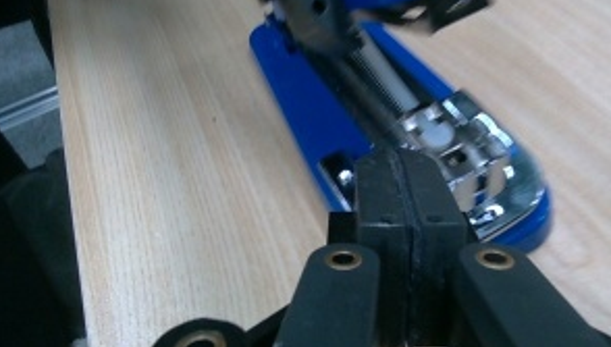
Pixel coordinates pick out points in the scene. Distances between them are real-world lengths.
Prompt: What's the straight distance from point (194,23) over to point (589,185)?
Response: 184 mm.

Prompt: between point (194,23) and point (589,185) which is further from camera
Response: Point (194,23).

Prompt: Need to know the nearer one: point (562,287) or point (123,25).
Response: Point (562,287).

